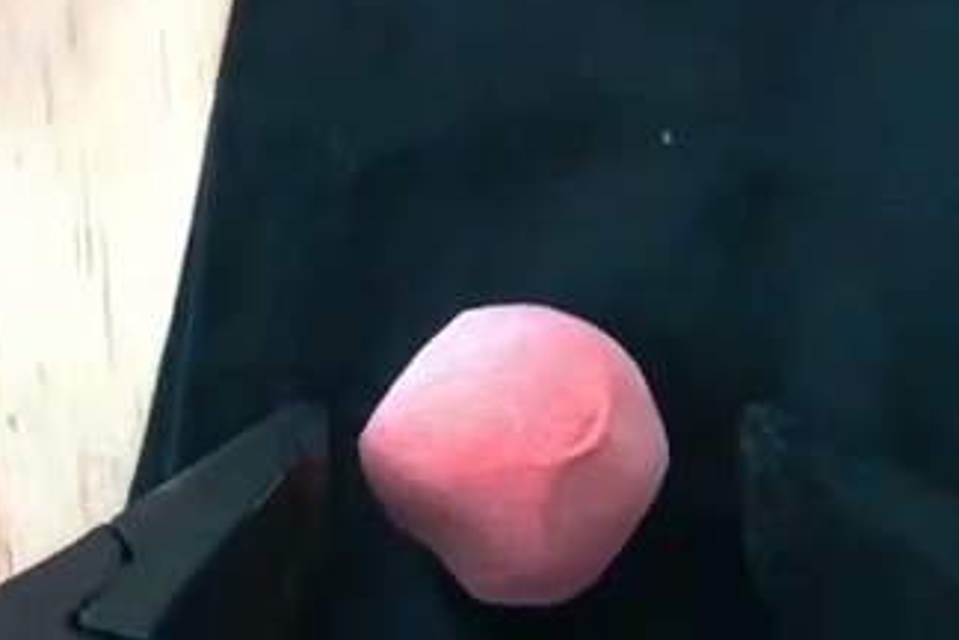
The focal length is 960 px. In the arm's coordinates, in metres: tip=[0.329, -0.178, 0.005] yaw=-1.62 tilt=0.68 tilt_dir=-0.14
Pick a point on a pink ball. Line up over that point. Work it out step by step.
Pink ball: at (510, 445)
Where the gripper would land: (550, 454)
Error right in the picture ~ -0.006 m
Error up in the picture ~ -0.001 m
Picture right, in the arm's axes = (cos(yaw), sin(yaw)) = (cos(-1.62), sin(-1.62)) = (-0.049, -0.999)
Picture up, in the arm's axes = (-sin(yaw), cos(yaw)) = (0.999, -0.049)
Move = error right * picture right + error up * picture up = -0.006 * (-0.049, -0.999) + (-0.001) * (0.999, -0.049) = (-0.001, 0.006) m
Goal = tip + move = (0.329, -0.178) + (-0.001, 0.006) = (0.328, -0.172) m
Distance to move = sqrt((-0.001)**2 + 0.006**2) = 0.006 m
Lined up before moving (within 0.02 m)? 0.006 < 0.02, so yes
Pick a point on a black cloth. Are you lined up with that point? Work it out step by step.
Black cloth: at (735, 45)
Where the gripper would land: (550, 454)
Error right in the picture ~ 0.031 m
Error up in the picture ~ 0.061 m
Picture right, in the arm's axes = (cos(yaw), sin(yaw)) = (cos(-1.62), sin(-1.62)) = (-0.049, -0.999)
Picture up, in the arm's axes = (-sin(yaw), cos(yaw)) = (0.999, -0.049)
Move = error right * picture right + error up * picture up = 0.031 * (-0.049, -0.999) + 0.061 * (0.999, -0.049) = (0.059, -0.034) m
Goal = tip + move = (0.329, -0.178) + (0.059, -0.034) = (0.388, -0.212) m
Distance to move = sqrt(0.059**2 + (-0.034)**2) = 0.068 m
Lined up (within 0.02 m)? 0.068 >= 0.02, so no
